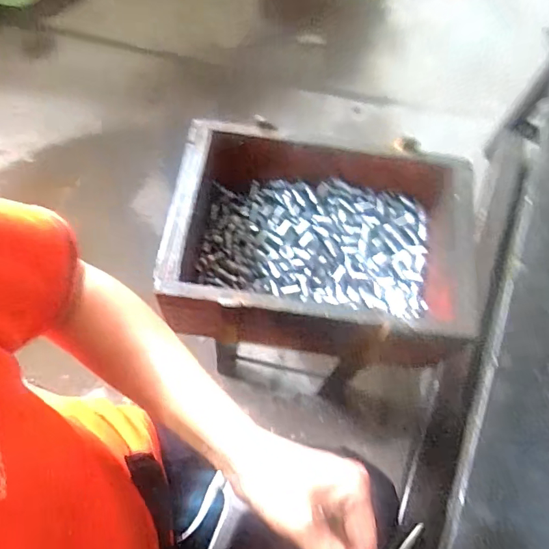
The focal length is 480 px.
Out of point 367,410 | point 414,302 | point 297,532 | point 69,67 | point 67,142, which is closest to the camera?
point 297,532

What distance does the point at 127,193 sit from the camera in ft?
3.850

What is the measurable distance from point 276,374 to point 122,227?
51.1 cm

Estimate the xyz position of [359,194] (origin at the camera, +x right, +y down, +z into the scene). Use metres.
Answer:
(0.118, -0.112, 0.676)

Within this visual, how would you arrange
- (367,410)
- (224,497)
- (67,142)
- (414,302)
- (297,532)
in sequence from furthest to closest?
1. (67,142)
2. (367,410)
3. (414,302)
4. (224,497)
5. (297,532)

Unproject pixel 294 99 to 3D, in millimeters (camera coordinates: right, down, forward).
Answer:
(54, -495, 1365)

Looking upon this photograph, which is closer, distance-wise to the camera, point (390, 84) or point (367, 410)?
point (367, 410)

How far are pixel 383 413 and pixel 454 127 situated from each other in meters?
0.797

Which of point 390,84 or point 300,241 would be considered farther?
point 390,84

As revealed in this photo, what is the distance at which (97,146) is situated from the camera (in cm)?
123.2

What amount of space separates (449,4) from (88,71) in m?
1.114

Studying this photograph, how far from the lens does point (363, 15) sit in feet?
4.729

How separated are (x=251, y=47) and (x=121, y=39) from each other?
0.388 meters

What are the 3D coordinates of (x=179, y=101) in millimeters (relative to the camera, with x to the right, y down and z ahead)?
(-274, -492, 1363)

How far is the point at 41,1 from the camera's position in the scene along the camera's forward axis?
1.421 metres

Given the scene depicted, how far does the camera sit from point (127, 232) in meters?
1.106

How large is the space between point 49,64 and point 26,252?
137.7cm

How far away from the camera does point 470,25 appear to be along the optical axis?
4.708 ft

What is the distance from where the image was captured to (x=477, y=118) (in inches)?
49.71

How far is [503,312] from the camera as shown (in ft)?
1.602

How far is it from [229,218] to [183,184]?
12.0 cm

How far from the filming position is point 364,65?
54.49 inches

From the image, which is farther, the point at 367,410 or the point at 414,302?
the point at 367,410
